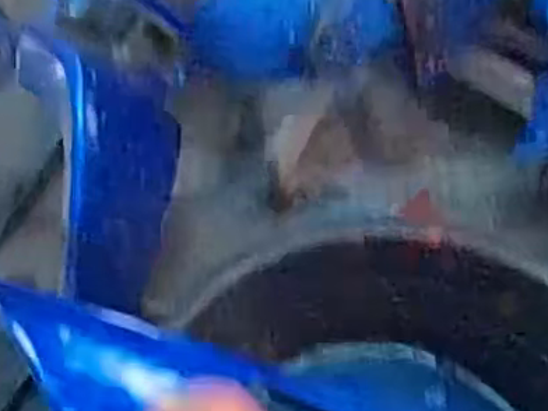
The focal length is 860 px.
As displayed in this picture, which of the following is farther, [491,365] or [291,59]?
[291,59]

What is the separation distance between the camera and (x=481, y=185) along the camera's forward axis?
88.4 centimetres

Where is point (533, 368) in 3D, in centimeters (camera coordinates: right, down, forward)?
(17.8, 11.2, 58.3)

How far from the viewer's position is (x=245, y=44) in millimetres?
786

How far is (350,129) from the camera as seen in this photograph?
0.89m

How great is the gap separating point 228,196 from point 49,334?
424 millimetres

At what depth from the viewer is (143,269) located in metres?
0.73

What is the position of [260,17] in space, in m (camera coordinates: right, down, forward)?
(-0.012, -0.168, 0.769)

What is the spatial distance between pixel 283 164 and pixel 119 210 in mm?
184

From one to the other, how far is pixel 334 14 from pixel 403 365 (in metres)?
0.32

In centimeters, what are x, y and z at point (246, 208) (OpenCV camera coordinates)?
(-2.9, 0.4, 90.7)

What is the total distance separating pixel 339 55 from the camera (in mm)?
788

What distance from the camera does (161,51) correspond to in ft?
2.61

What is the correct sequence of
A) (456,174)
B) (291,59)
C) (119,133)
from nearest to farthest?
(119,133) < (291,59) < (456,174)

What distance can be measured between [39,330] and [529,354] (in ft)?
1.06

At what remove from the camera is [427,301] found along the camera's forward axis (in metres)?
0.63

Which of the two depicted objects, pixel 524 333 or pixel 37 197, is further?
pixel 37 197

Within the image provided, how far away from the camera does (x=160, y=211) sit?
73.9 centimetres

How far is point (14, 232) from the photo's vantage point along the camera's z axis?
2.767 feet

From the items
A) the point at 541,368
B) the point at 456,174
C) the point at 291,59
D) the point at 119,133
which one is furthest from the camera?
the point at 456,174

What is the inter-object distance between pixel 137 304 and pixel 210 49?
24.8 centimetres

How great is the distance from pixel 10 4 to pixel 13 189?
0.643 feet

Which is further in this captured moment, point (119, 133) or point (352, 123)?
point (352, 123)
